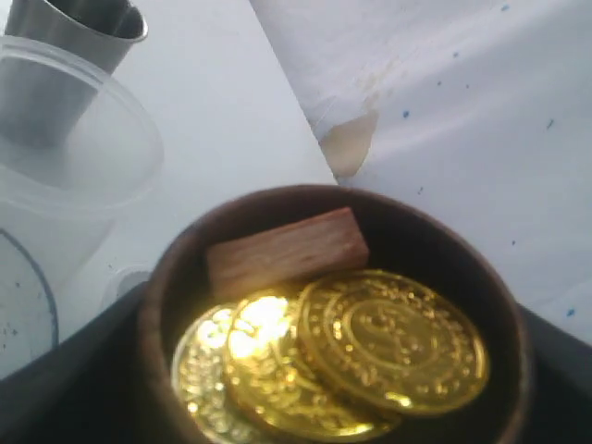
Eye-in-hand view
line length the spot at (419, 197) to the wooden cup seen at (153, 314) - 64.3 cm.
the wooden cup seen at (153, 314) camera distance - 8.7 cm.
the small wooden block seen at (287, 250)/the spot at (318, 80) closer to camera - The small wooden block seen at (287, 250).
